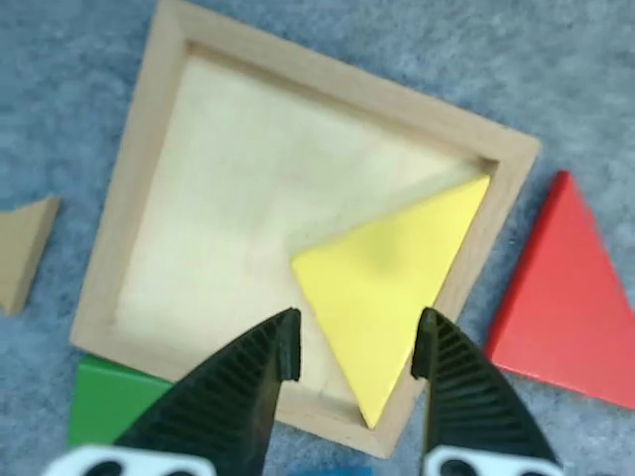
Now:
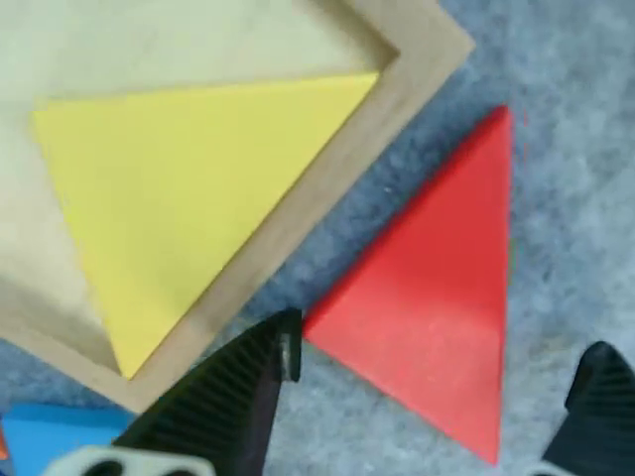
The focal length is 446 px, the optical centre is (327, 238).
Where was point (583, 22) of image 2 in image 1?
[599, 105]
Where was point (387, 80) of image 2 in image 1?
[495, 178]
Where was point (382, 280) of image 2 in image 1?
[532, 302]
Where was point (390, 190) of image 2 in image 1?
[513, 242]
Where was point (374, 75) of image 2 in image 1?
[487, 178]
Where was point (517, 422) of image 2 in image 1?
out of view
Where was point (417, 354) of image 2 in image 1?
[575, 350]
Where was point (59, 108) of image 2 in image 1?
[308, 256]
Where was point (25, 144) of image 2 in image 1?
[280, 286]
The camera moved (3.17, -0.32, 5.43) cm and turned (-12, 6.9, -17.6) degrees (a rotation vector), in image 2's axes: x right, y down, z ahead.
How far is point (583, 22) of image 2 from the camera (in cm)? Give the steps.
Match in image 1: (599, 105)
Lens distortion: small
Without the rotation = (599, 105) rotated by (12, -6.9, 17.6) degrees = (586, 94)
Parallax in y = 94 − 22 = 72 px
Pixels from centre = 94 − 238 = -144 px
Depth = (focal length × move down − pixels from centre × move ahead) / parallax = (446 × (-0.32) − (-144) × 5.43) / 72 = (-142.72 − (-781.92)) / 72 = 639.2 / 72 = 8.9 cm
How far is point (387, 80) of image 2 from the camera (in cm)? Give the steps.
Match in image 1: (495, 178)
Lens distortion: small
Without the rotation = (495, 178) rotated by (12, -6.9, 17.6) degrees = (466, 131)
Parallax in x = 466 − 387 = 79 px
Pixels from centre = 466 − 327 = 139 px
Depth = (focal length × move right − pixels from centre × move ahead) / parallax = (446 × 3.17 − 139 × 5.43) / 79 = (1413.82 − 754.77) / 79 = 659.05 / 79 = 8.3 cm
